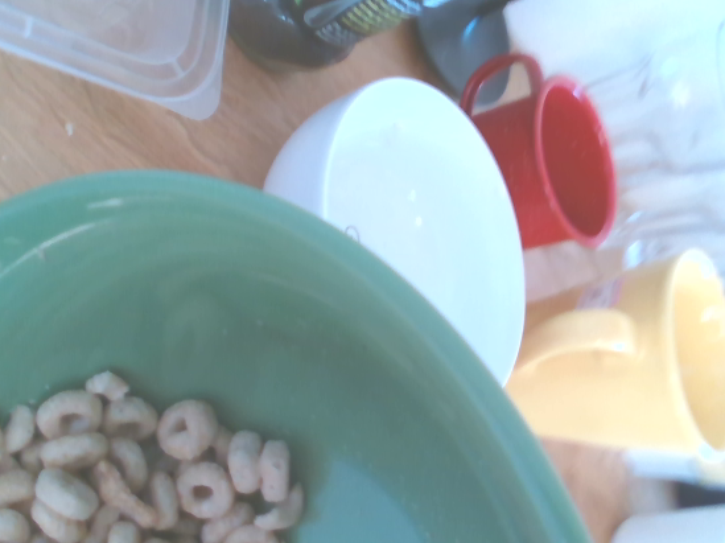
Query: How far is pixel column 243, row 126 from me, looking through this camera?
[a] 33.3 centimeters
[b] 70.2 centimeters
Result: a
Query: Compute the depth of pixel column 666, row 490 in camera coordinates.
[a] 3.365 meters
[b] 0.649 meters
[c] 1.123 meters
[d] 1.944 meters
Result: b
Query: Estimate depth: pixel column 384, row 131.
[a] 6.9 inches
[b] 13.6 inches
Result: b
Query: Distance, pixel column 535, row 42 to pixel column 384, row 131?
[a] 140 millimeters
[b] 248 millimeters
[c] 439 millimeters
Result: b
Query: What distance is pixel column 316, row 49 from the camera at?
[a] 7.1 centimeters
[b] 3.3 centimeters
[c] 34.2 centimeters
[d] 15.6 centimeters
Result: c
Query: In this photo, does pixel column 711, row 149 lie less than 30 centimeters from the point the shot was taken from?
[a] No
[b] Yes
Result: a
